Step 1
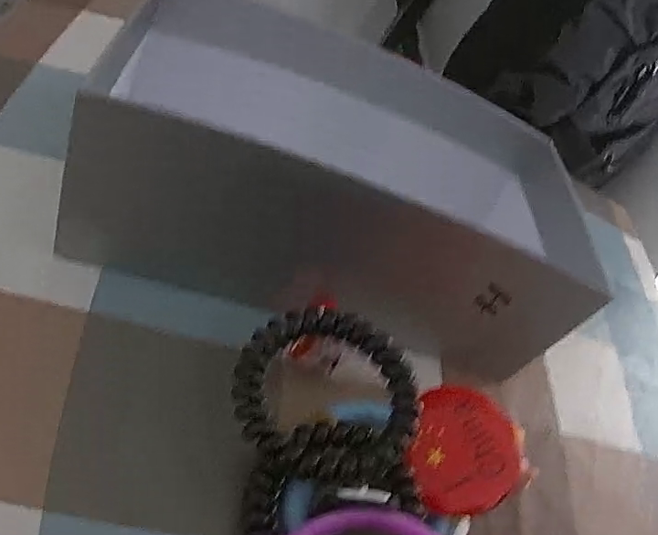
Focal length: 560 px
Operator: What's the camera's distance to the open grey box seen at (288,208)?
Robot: 0.154 m
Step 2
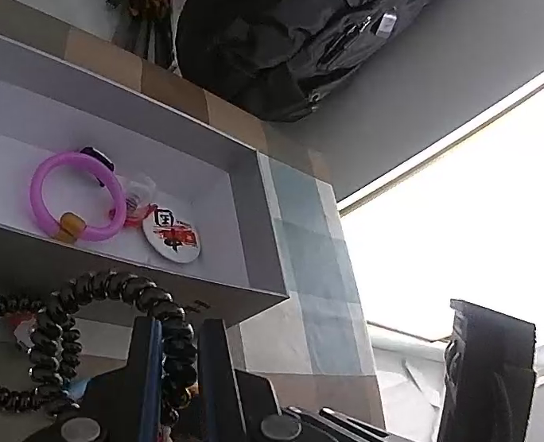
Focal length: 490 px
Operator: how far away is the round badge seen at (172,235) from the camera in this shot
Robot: 0.279 m
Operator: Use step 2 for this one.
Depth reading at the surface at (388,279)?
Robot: 0.841 m
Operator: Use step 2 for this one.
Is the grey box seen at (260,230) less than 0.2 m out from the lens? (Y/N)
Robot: N
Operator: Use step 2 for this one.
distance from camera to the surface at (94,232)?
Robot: 0.227 m
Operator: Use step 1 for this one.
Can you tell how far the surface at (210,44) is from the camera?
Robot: 0.210 m
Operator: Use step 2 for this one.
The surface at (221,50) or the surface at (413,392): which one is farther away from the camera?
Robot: the surface at (413,392)
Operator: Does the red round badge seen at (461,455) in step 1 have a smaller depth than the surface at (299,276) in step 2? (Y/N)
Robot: Y
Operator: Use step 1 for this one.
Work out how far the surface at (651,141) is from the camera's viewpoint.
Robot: 0.528 m
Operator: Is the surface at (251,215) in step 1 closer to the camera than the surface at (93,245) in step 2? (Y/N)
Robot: Y
